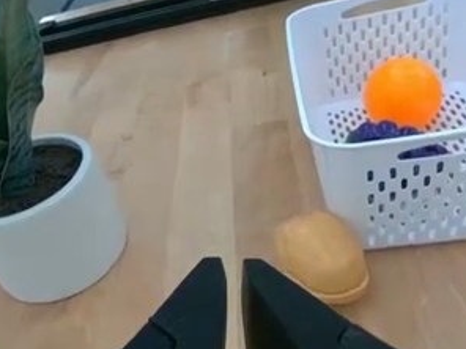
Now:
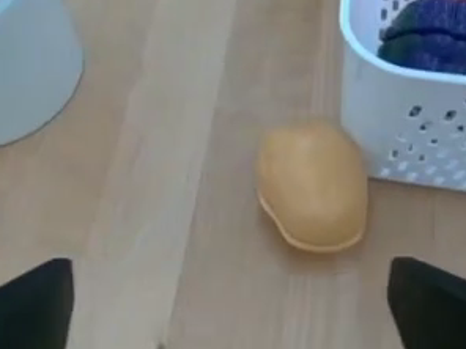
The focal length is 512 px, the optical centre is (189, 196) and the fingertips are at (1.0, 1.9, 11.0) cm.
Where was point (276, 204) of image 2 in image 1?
[298, 271]
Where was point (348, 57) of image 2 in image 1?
[315, 151]
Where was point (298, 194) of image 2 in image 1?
[310, 256]
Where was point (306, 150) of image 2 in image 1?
[308, 228]
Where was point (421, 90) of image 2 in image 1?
[366, 156]
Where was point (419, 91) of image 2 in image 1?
[366, 158]
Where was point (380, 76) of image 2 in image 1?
[338, 153]
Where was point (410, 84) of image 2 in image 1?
[357, 153]
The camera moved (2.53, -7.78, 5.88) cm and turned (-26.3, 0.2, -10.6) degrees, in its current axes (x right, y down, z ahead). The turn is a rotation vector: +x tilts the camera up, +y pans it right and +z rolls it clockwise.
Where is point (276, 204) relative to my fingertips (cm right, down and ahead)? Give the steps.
Match in image 1: (298, 271)
Lens distortion: small
Corrected for the turn = (298, 271) rotated by (26.3, -0.2, 10.6) degrees = (306, 51)
Disparity in y = 51 - 204 = -153 px
Pixels from centre = 51 - 196 = -145 px
Depth = (focal length * move down - pixels from centre * move ahead) / disparity = (512 * (-7.78) - (-145) * 5.88) / (-153) = (-3983.36 - (-852.6)) / (-153) = -3130.76 / (-153) = 20.5 cm
Right of the camera = (x - centre x) * depth / focal length = (276 - 189) * 20.5 / 512 = 3.5 cm
Down from the camera = (y - centre y) * depth / focal length = (204 - 196) * 20.5 / 512 = 0.3 cm
From the fingertips = (right, down, depth) - fingertips = (3.5, 0.3, 20.5) - (1.0, 1.9, 11.0) = (2.5, -1.6, 9.5) cm
Between the fingers? no
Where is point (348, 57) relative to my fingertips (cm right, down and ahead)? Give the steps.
Match in image 1: (315, 151)
Lens distortion: small
Corrected for the turn = (315, 151) rotated by (26.3, -0.2, 10.6) degrees = (363, -84)
Disparity in y = -84 - 57 = -141 px
Pixels from centre = -84 - 196 = -280 px
Depth = (focal length * move down - pixels from centre * move ahead) / disparity = (512 * (-7.78) - (-280) * 5.88) / (-141) = (-3983.36 - (-1646.4)) / (-141) = -2336.96 / (-141) = 16.6 cm
Right of the camera = (x - centre x) * depth / focal length = (348 - 189) * 16.6 / 512 = 5.2 cm
Down from the camera = (y - centre y) * depth / focal length = (57 - 196) * 16.6 / 512 = -4.5 cm
From the fingertips = (right, down, depth) - fingertips = (5.2, -4.5, 16.6) - (1.0, 1.9, 11.0) = (4.2, -6.4, 5.6) cm
Between the fingers? no
